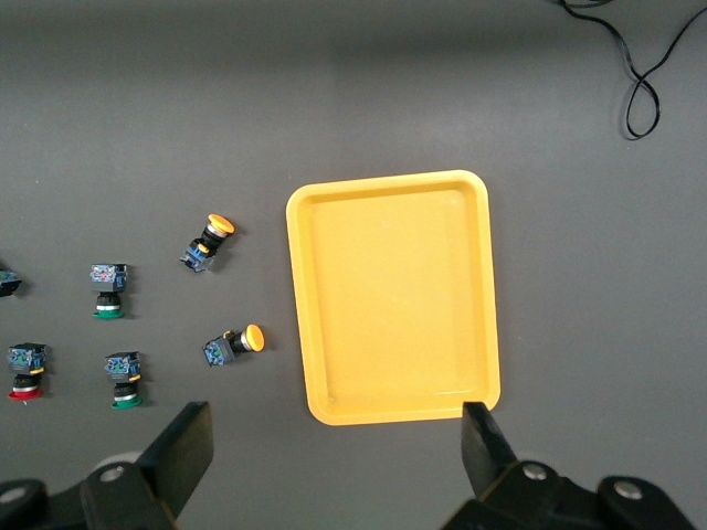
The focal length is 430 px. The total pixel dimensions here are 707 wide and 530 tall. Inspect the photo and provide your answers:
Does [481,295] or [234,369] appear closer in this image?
[481,295]

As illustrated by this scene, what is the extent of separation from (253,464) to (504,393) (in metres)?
0.388

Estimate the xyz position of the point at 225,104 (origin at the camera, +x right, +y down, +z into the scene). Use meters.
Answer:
(-0.181, -0.225, 0.589)

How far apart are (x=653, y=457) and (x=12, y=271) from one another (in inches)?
38.48

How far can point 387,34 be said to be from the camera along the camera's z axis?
56.5 centimetres

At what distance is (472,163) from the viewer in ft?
1.887

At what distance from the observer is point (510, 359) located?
60.1 cm

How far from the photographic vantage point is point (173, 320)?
630 millimetres

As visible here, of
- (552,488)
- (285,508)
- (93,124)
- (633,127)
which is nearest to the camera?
(552,488)

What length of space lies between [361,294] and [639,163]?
409 millimetres

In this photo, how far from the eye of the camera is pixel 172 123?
0.597 meters

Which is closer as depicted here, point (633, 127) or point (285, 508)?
point (633, 127)

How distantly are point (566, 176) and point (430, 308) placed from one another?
0.254 m

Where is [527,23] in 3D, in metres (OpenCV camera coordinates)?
(0.223, -0.317, 0.552)

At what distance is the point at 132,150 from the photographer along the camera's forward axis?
0.605m

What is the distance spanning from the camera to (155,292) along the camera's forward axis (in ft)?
2.055

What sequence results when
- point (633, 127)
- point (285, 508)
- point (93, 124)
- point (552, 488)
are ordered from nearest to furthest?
point (552, 488) → point (633, 127) → point (93, 124) → point (285, 508)

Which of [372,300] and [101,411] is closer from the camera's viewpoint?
[372,300]

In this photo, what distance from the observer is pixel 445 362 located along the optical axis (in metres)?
0.604

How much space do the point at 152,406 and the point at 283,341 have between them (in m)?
0.231

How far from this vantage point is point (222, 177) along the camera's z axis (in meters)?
0.601

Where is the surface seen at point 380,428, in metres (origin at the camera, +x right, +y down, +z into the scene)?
(0.035, 0.238, 0.625)

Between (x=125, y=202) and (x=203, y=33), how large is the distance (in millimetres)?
261
